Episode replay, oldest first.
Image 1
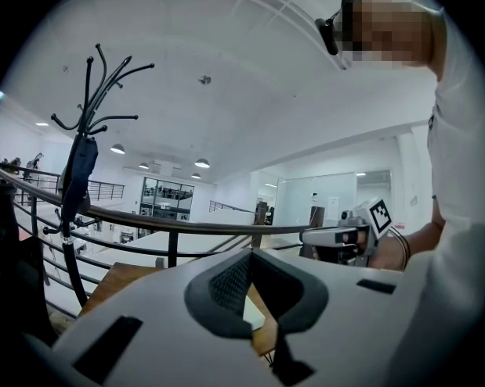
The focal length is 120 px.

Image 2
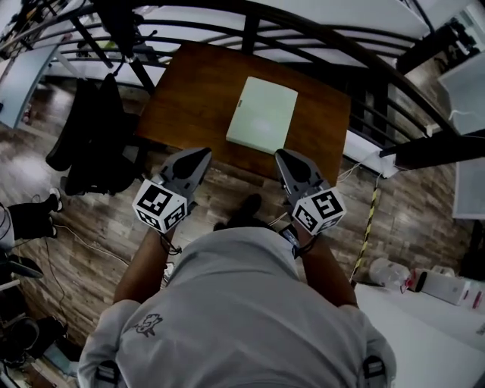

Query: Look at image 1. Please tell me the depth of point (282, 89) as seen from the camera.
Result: 1.91 m
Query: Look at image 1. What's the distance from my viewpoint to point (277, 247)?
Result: 1.12 m
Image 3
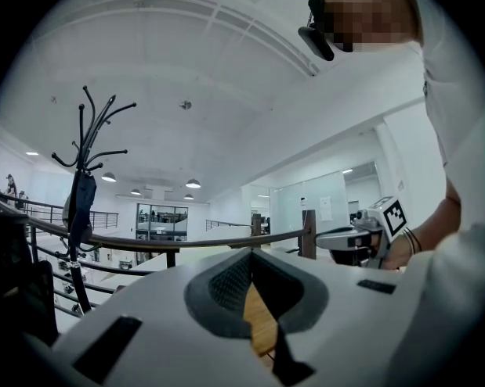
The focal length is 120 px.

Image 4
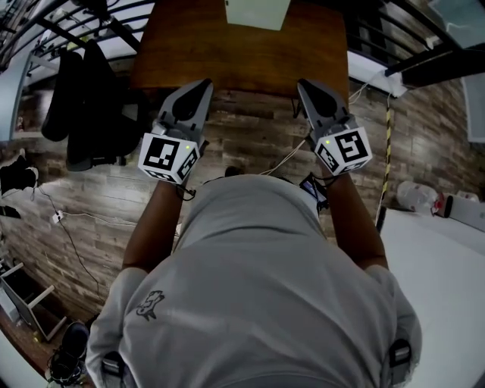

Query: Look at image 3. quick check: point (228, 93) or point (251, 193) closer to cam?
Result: point (228, 93)
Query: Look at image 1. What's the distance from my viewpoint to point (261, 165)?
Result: 2.88 m
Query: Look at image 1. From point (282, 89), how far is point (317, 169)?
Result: 2.58 m
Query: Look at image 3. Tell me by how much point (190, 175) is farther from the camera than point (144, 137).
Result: 2.79 m
